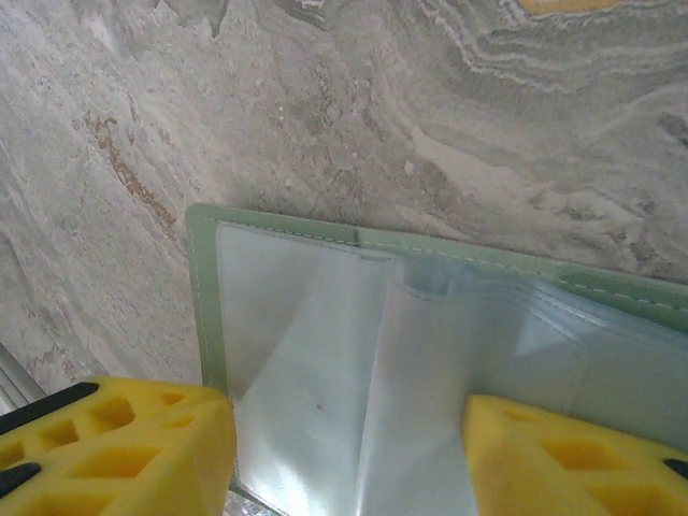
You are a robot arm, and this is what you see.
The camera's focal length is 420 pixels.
Question: Please determine how far apart pixel [427, 184] and pixel [151, 393] are. Answer in mm.
Answer: 97 millimetres

Question: Checking: how far is pixel [68, 214] from my camera right now? Answer in mm.
Answer: 215 millimetres

Question: If I drew a straight line from pixel [473, 414] to pixel [109, 111], how long would it be? Answer in mm.
Answer: 171 millimetres

